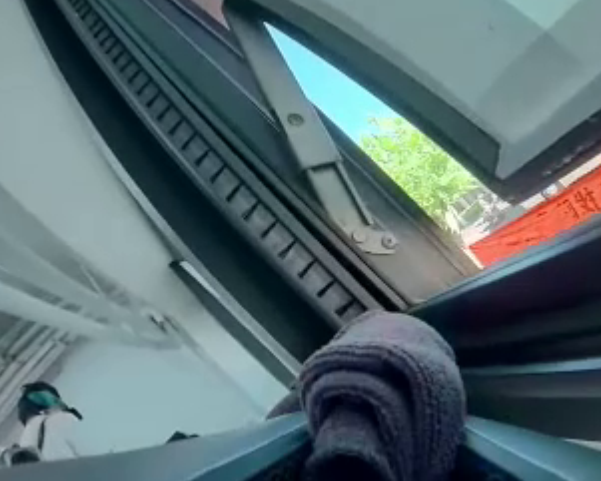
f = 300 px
<question>Give the pixel coordinates of the cloth.</question>
<answer>(380,446)</answer>
<question>Camera distance of point (426,220)? No need to be exact.</question>
<answer>Around 231 mm.</answer>
<question>Distance of point (188,408) relative to point (330,170)? No need to be exact.</question>
<answer>Around 3755 mm.</answer>
